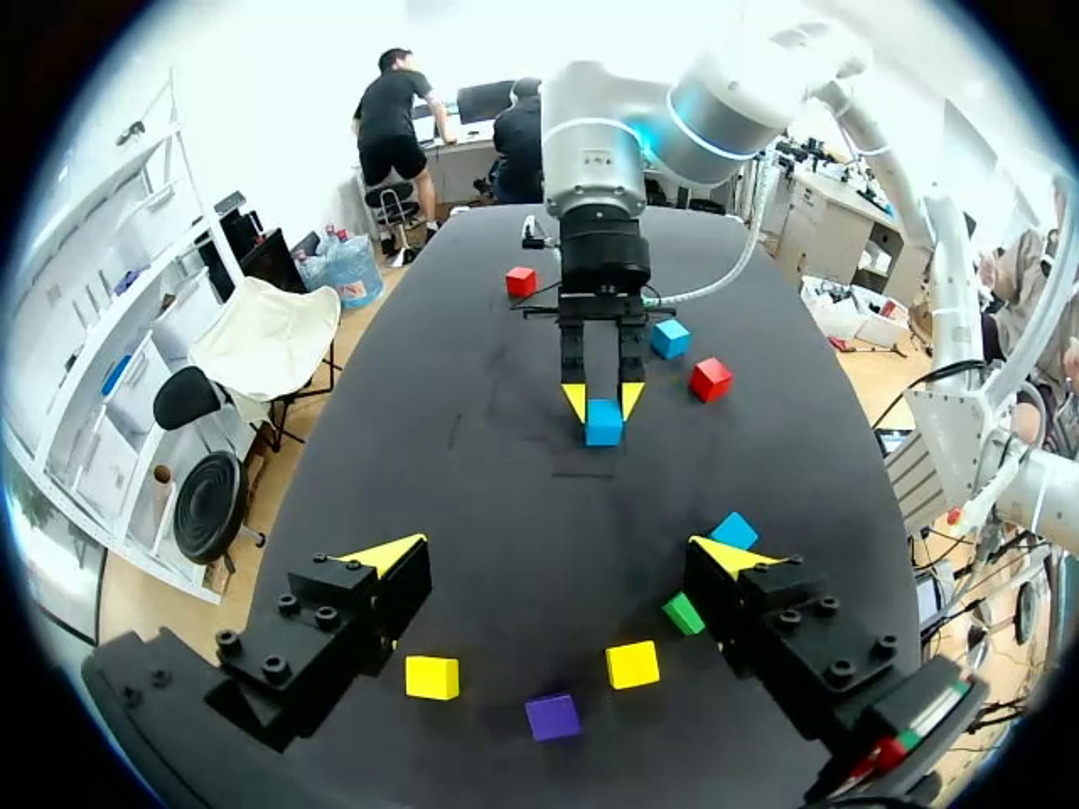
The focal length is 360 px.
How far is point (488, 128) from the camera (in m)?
2.062
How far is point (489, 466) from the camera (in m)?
0.318
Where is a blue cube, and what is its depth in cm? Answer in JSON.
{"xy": [604, 413], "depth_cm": 31.2}
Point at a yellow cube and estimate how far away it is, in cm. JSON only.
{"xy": [631, 664], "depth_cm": 18.4}
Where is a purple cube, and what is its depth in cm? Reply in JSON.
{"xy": [552, 715], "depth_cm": 16.4}
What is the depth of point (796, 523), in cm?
26.2
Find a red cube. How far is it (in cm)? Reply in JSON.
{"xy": [710, 380], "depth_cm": 33.2}
